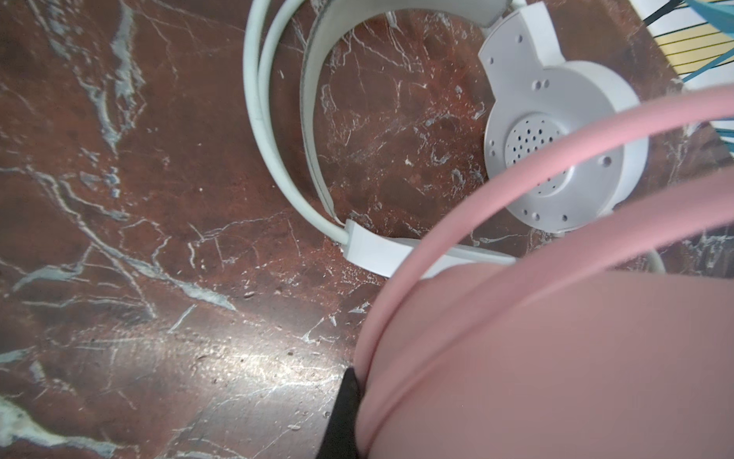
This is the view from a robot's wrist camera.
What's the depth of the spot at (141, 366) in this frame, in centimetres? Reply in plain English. From the lens, the spot at (141, 366) is about 15.7 cm away.
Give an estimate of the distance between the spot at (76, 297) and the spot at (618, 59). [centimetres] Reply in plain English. The real-world distance between the spot at (76, 297) and the spot at (618, 59) is approximately 47.2 cm.
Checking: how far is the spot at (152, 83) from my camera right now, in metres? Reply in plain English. The z-distance from the camera to the spot at (152, 83) is 0.139 m.
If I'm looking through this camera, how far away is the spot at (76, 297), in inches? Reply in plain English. From the lens, the spot at (76, 297) is about 5.6 in away.
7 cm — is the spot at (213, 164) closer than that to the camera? No
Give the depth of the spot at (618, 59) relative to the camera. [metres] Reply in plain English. The estimated depth of the spot at (618, 59) from the camera is 0.267 m.
